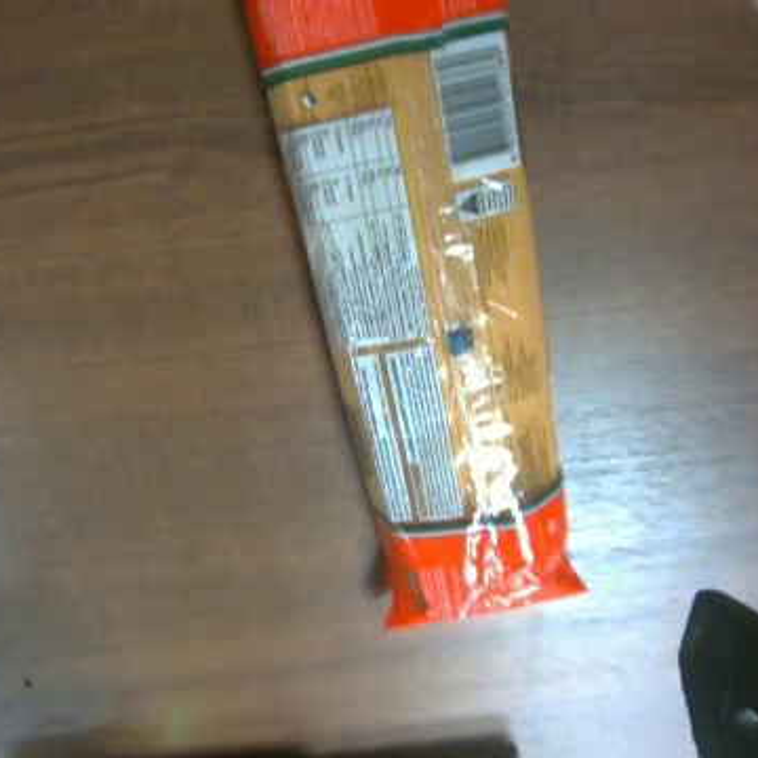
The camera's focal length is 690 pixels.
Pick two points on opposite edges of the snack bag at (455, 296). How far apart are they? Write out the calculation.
Actual size ≈ 8.2 cm
Endpoints: (323, 314), (538, 285)
Size in the image = √((538 − 323)² + (314 − 285)²) = 217 px
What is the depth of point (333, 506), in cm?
31.9
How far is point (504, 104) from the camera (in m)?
0.234
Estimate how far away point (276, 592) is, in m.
0.336
